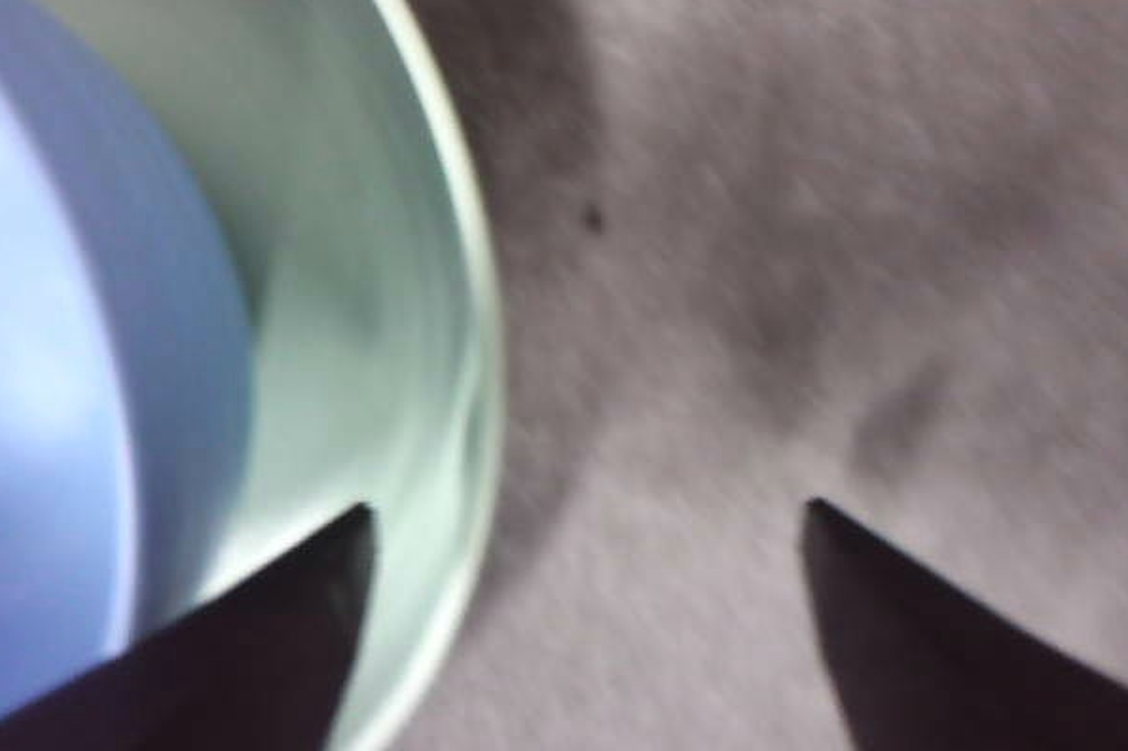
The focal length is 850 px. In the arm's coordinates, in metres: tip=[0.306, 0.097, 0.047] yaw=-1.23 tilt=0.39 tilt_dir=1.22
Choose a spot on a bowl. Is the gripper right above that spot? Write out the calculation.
Bowl: at (40, 442)
Where the gripper would land: (630, 483)
Offset right in the picture ≈ -0.108 m
Offset up in the picture ≈ 0.001 m
Picture right, in the arm's axes = (cos(yaw), sin(yaw)) = (cos(-1.23), sin(-1.23)) = (0.334, -0.942)
Picture up, in the arm's axes = (-sin(yaw), cos(yaw)) = (0.942, 0.334)
Move = offset right × picture right + offset up × picture up = -0.108 × (0.334, -0.942) + 0.001 × (0.942, 0.334) = (-0.035, 0.102) m
New position = tip + move = (0.306, 0.097) + (-0.035, 0.102) = (0.271, 0.199) m
Distance to move = √((-0.035)² + 0.102²) = 0.108 m
Lined up (within 0.02 m)? 0.108 ≥ 0.02, so no
